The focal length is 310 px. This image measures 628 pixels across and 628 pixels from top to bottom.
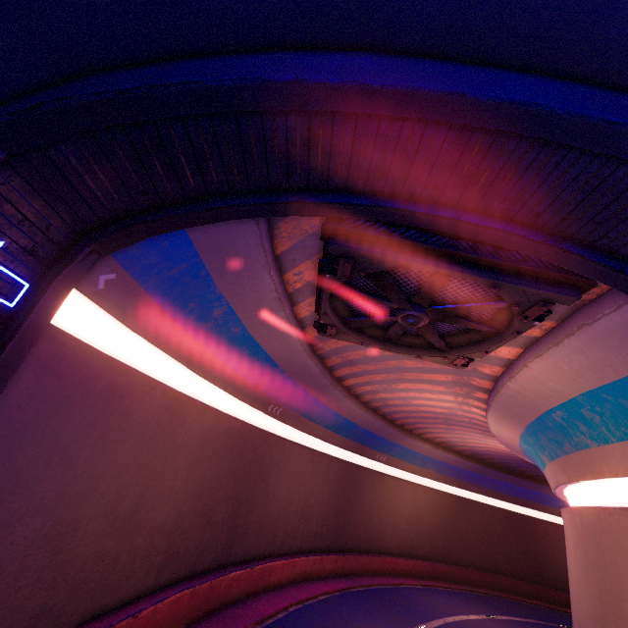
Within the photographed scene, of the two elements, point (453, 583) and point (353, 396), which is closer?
point (353, 396)

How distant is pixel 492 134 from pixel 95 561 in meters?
13.3

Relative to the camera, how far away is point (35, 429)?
6.27m

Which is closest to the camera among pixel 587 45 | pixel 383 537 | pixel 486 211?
pixel 587 45

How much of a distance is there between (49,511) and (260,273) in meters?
7.27

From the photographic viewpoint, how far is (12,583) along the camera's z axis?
6.41 metres

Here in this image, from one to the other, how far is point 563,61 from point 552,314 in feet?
20.3

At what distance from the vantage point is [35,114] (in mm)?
3791

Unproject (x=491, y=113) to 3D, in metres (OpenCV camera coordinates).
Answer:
(2.43, -2.75, 4.30)

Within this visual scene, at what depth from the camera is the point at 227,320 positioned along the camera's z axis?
34.7 ft

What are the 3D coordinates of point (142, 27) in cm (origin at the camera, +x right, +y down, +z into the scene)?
(-214, -357, 392)

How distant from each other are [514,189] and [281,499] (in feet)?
66.5

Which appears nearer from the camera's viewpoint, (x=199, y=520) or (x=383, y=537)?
(x=199, y=520)

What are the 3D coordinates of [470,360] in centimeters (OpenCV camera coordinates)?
(557, 166, 1117)

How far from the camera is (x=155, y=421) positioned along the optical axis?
10000mm

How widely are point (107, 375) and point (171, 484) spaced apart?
568 centimetres

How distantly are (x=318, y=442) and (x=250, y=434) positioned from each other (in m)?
8.97

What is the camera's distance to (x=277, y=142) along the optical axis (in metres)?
5.25

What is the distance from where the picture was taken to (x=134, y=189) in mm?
5418

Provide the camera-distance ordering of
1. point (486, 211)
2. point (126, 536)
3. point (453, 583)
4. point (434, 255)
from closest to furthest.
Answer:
point (486, 211) < point (434, 255) < point (126, 536) < point (453, 583)

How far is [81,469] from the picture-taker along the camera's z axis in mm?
7602

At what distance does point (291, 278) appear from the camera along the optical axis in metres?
10.0

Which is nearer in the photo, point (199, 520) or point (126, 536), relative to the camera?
point (126, 536)
